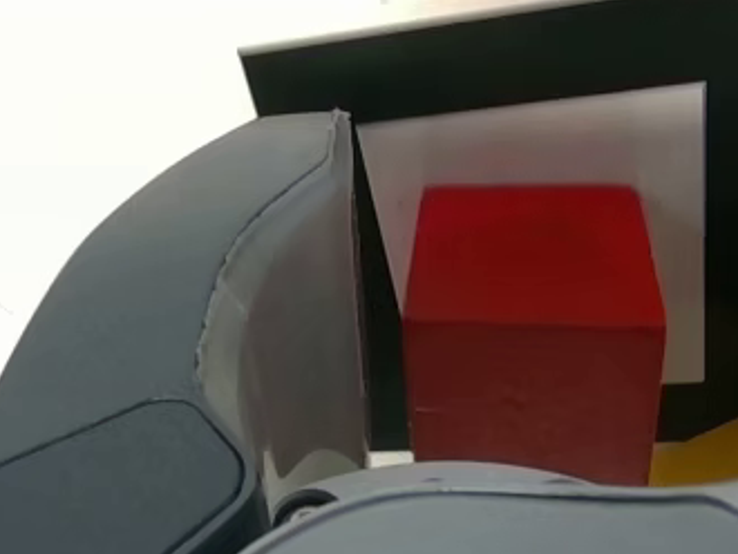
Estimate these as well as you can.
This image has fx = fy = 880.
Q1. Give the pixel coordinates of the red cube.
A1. [535, 325]

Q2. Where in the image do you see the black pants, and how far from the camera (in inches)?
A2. black pants not found

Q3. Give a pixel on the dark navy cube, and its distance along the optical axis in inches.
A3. no dark navy cube in view

